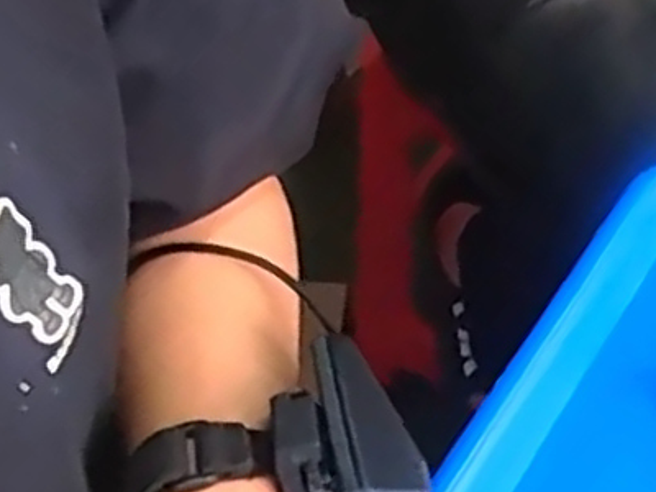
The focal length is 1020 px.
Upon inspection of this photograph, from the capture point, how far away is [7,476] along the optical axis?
27.5 cm

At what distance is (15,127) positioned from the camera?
0.267m

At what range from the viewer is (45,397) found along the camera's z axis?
0.279 meters

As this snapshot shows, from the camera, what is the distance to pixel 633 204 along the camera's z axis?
42.6 centimetres

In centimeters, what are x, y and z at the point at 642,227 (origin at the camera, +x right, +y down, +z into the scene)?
(13.5, -0.9, 42.7)

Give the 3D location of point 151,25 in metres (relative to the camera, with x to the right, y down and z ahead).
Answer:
(-0.048, -0.063, 0.311)

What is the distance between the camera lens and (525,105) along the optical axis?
2.247 ft

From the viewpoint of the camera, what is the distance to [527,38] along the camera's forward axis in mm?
672

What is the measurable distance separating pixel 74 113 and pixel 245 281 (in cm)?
12.3

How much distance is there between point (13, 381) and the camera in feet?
0.885

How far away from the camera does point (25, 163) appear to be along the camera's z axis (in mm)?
272

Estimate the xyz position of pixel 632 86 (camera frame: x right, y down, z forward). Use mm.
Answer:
(194, -103, 638)

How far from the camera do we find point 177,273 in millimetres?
392
